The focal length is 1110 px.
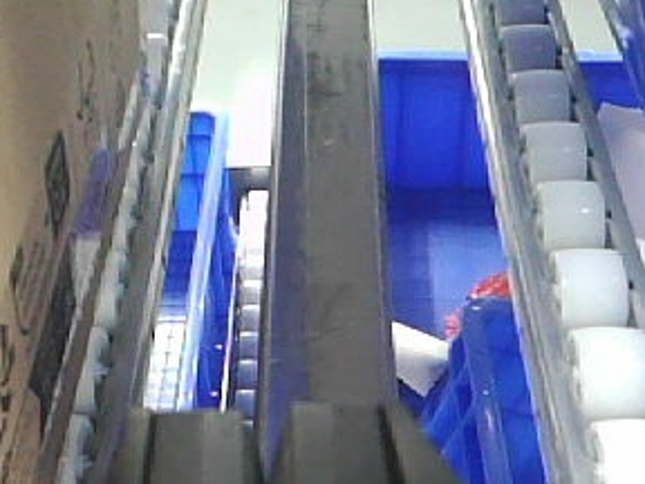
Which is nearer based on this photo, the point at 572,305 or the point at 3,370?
the point at 3,370

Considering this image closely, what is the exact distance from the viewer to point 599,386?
345mm

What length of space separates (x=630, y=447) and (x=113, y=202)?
0.184 m

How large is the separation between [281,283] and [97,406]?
2.67 inches

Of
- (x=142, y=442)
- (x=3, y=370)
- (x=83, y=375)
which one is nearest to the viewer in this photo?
(x=142, y=442)

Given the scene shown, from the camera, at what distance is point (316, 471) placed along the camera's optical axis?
3.75 inches

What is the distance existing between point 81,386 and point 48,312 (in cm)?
6.1

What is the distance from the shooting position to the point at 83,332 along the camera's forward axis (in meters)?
0.341

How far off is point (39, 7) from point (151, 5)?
9.77 inches

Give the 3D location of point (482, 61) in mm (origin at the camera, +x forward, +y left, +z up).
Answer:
(484, -69, 78)

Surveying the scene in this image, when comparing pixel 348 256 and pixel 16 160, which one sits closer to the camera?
pixel 16 160

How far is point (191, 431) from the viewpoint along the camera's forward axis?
0.101 m

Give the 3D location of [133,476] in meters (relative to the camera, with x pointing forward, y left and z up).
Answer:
(0.096, 0.016, -0.020)

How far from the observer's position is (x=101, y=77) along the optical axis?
1.145 ft

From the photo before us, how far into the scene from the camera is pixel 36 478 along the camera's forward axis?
11.13 inches

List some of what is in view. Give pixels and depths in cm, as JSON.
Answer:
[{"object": "white rollers", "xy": [590, 355], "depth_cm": 35.3}]

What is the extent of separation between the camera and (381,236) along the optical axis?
0.357 metres

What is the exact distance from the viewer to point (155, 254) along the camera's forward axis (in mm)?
406
